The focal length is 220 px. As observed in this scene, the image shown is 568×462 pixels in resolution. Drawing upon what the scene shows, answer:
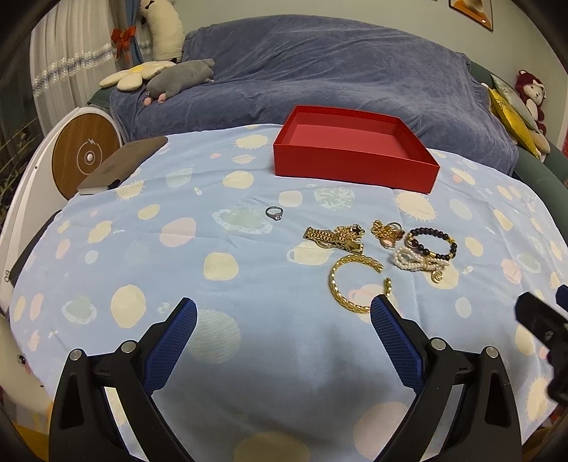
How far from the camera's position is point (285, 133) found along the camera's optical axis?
1.138 ft

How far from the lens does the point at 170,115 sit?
0.815 metres

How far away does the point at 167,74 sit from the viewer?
787 mm

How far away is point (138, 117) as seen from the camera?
82.8 cm

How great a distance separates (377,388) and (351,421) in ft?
0.104

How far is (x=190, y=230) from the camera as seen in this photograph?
9.32 inches

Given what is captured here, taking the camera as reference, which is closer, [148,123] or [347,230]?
[347,230]

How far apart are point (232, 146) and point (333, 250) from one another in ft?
0.947

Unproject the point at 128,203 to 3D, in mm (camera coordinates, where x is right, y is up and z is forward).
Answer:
(-247, 56, 280)

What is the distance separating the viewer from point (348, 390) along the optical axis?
127 mm

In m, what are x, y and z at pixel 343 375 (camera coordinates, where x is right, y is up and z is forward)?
(0.043, -0.100, 0.135)

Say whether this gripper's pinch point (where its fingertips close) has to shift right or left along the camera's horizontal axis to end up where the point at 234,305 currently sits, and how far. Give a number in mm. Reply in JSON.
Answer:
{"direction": "left", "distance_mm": 43}

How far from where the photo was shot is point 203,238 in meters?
0.227

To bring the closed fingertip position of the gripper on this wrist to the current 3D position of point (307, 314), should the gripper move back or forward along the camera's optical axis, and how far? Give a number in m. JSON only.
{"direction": "forward", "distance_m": 0.040}

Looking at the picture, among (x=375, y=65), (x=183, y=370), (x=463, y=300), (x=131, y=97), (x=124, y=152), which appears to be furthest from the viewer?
(x=375, y=65)

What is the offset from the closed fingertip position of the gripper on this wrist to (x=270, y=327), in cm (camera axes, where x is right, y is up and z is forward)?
(-1.1, -3.5, 3.3)

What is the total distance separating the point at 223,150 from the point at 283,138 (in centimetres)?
12.0

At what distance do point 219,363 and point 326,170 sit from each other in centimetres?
26.0

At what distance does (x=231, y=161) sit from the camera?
0.340m

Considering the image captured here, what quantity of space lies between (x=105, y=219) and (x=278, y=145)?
0.287 metres

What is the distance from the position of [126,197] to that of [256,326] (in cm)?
30.2

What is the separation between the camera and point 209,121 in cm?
82.5

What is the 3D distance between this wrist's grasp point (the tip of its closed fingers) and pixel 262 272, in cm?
7.1

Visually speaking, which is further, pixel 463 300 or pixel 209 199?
pixel 209 199

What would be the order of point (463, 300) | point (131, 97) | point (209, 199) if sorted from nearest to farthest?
point (463, 300) → point (209, 199) → point (131, 97)

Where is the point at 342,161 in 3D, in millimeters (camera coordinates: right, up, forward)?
(77, 103, 275)

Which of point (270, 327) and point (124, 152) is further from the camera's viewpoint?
point (124, 152)
